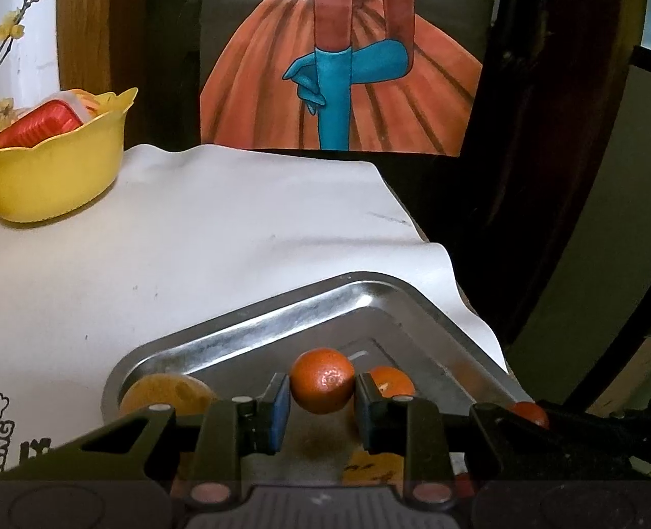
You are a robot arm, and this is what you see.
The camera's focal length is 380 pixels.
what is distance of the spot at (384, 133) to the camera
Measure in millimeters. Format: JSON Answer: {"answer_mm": 787}
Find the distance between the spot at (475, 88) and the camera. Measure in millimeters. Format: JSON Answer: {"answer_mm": 759}
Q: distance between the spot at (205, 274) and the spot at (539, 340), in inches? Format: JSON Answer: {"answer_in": 31.3}
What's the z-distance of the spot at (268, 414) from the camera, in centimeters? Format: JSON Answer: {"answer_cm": 10.4}
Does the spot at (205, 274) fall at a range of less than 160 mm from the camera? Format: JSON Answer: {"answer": false}
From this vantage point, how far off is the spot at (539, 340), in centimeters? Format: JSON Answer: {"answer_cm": 77.7}
